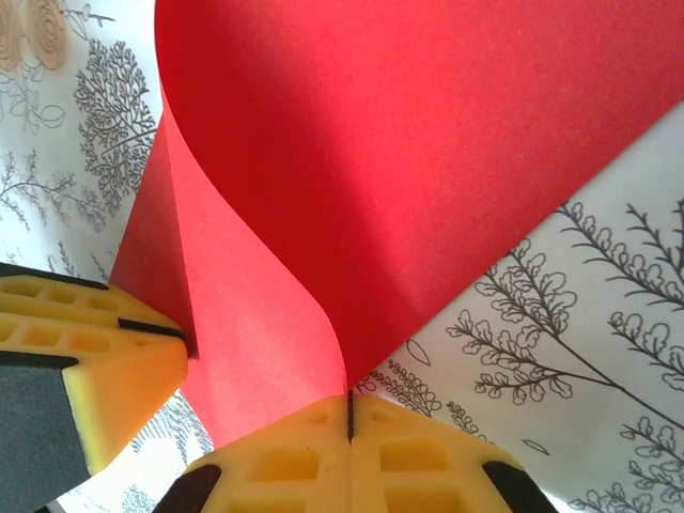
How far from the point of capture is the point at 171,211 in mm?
132

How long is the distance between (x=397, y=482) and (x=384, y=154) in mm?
59

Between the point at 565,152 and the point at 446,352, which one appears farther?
the point at 446,352

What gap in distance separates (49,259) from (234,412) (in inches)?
5.26

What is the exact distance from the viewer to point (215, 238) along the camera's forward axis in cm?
11.8

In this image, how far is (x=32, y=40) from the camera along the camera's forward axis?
15.5 cm

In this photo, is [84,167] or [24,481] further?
[84,167]

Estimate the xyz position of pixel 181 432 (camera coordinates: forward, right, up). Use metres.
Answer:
(0.168, -0.066, -0.071)

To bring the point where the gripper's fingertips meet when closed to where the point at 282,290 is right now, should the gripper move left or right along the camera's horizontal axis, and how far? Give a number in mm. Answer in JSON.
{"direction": "left", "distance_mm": 18}

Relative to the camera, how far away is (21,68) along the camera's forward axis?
0.166m

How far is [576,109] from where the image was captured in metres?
0.065

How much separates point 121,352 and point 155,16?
9.1 centimetres

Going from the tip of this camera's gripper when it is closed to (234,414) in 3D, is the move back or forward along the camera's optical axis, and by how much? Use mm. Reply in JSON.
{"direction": "forward", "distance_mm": 44}

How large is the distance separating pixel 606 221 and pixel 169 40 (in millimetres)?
106

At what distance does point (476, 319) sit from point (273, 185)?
0.186ft

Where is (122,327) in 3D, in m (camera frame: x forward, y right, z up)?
(0.135, -0.072, -0.023)

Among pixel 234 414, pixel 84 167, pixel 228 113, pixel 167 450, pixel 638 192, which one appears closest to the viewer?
pixel 638 192

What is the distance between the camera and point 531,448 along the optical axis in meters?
0.083

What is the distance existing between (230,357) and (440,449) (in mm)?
80

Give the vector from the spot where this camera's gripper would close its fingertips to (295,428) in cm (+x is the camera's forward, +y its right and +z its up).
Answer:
(-1.9, -1.0, 0.5)

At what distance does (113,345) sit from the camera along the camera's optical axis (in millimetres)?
120

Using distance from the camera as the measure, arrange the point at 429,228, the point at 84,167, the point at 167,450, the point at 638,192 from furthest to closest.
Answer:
1. the point at 167,450
2. the point at 84,167
3. the point at 429,228
4. the point at 638,192

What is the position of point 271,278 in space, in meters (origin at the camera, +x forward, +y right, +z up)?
(0.111, -0.019, -0.006)

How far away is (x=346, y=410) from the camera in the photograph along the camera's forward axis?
80mm

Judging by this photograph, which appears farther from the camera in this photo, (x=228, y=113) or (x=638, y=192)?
(x=228, y=113)

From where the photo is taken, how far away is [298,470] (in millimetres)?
71

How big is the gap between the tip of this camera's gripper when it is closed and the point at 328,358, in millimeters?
18
